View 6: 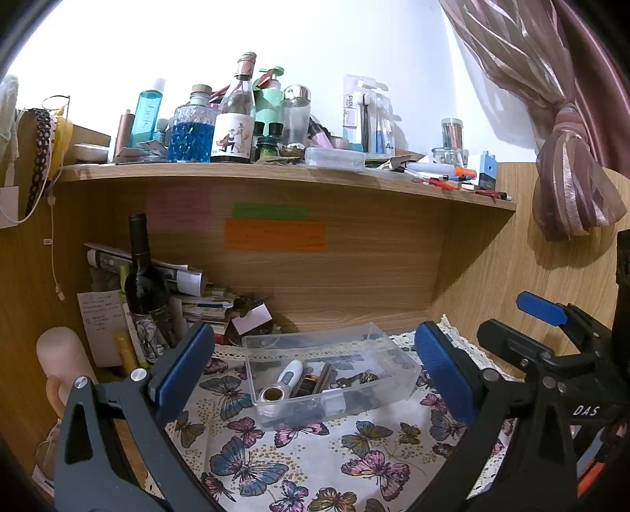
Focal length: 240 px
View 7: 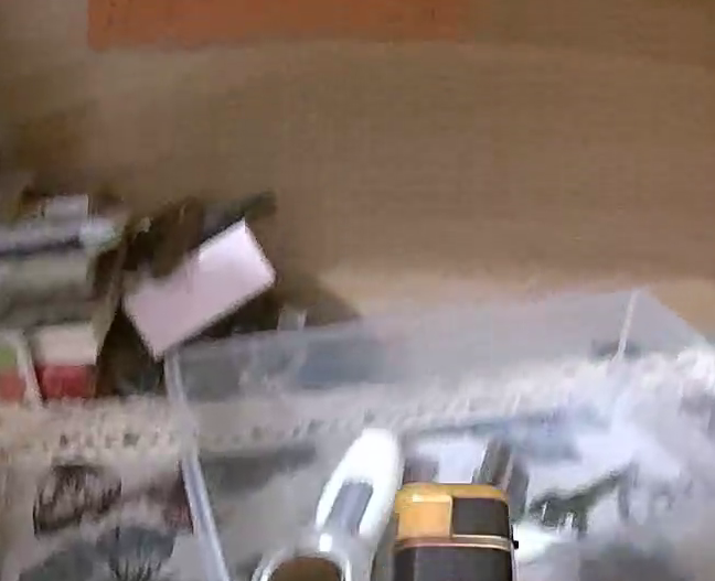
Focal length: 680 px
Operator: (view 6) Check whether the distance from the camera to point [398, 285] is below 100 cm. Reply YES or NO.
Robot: YES
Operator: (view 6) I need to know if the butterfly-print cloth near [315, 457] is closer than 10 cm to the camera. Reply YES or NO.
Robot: NO
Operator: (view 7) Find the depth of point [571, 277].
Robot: approximately 45.7 cm
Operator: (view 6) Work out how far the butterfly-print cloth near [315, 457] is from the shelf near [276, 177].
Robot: approximately 34.6 cm
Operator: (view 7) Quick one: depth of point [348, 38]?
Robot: approximately 36.3 cm
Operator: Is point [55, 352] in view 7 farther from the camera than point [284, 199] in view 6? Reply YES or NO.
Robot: NO
